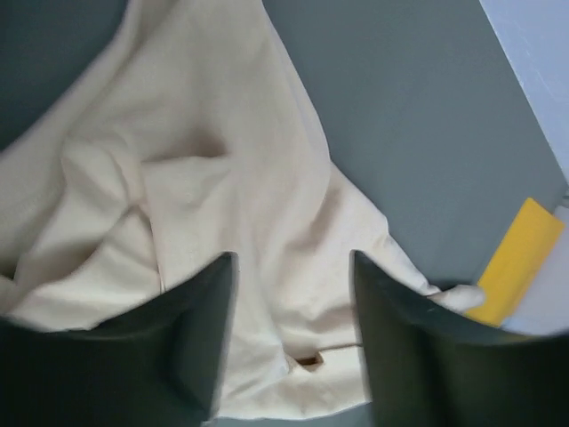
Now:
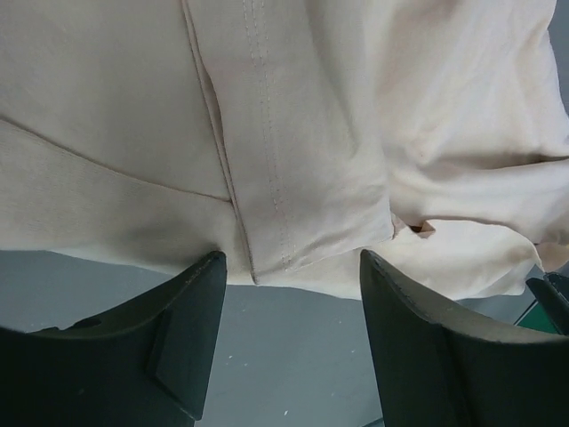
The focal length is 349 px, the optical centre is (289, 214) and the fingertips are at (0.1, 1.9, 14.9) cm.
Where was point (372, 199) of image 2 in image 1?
[272, 354]
